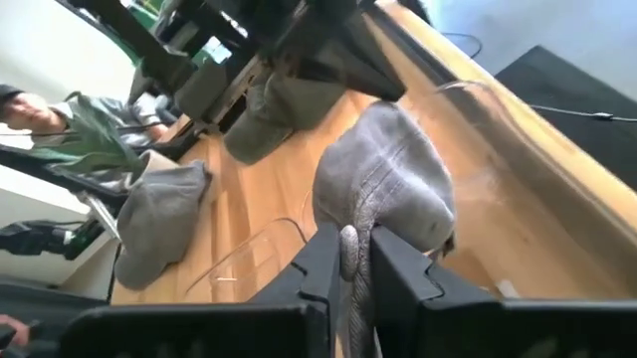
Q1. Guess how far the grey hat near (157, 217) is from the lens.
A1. Estimated at 517 millimetres.

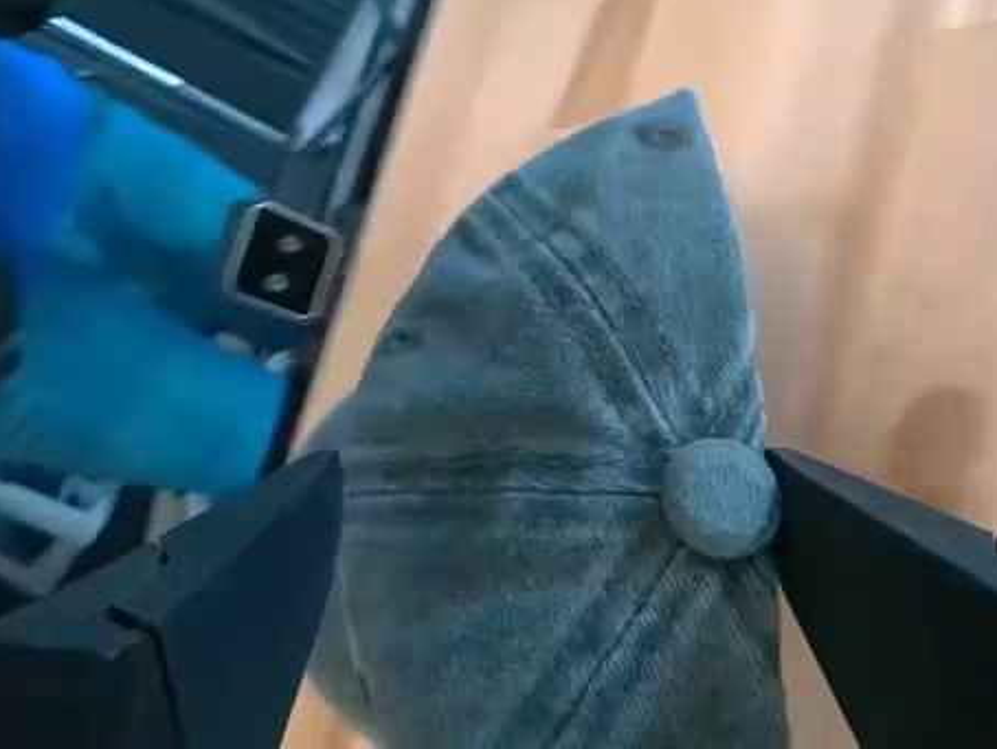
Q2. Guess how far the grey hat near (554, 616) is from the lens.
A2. Estimated at 100 millimetres.

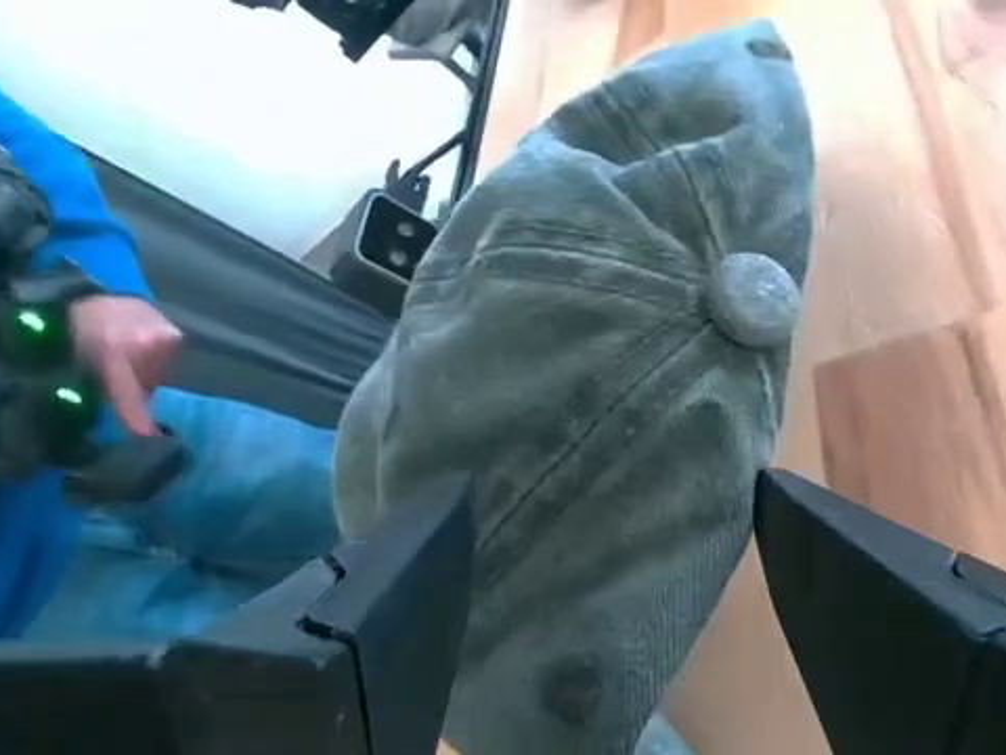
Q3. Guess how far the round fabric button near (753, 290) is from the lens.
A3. Estimated at 113 millimetres.

